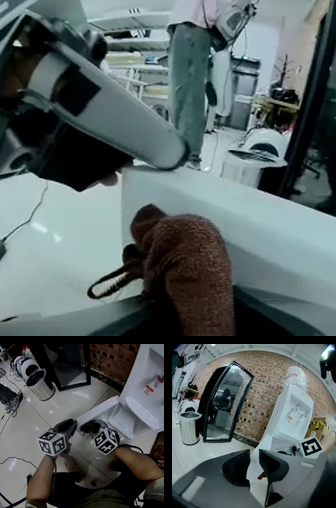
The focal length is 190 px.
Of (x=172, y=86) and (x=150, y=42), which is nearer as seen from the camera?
(x=172, y=86)

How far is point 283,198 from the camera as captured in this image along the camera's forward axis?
0.569 meters

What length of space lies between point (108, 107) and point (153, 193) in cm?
5.1

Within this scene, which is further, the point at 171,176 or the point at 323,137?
the point at 323,137

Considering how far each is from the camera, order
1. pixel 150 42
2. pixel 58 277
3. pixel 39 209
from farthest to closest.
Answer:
pixel 150 42 > pixel 39 209 > pixel 58 277

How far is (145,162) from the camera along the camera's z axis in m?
0.111

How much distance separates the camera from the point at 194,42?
3.185ft

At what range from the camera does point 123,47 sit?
307.8 cm

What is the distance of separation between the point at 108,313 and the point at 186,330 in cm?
3.6

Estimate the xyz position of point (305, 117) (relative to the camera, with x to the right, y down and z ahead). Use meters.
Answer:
(0.409, -0.167, 0.491)

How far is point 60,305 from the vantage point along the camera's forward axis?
14.82 inches

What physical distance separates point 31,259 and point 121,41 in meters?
3.374

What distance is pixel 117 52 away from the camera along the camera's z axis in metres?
3.175

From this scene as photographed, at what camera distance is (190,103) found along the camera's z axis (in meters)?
1.101

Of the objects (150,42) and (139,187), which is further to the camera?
(150,42)

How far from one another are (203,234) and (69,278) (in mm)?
539

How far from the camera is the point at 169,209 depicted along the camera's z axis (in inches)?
3.77

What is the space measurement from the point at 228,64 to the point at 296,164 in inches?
31.36

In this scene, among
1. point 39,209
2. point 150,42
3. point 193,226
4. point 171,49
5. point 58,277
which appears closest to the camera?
point 193,226

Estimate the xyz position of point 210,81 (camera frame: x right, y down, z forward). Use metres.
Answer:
(0.238, -0.515, 1.086)

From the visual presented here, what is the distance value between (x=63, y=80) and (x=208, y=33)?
3.715ft

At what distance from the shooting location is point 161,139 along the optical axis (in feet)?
0.348

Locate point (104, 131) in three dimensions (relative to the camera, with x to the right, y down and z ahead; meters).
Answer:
(-0.034, -0.020, 0.104)
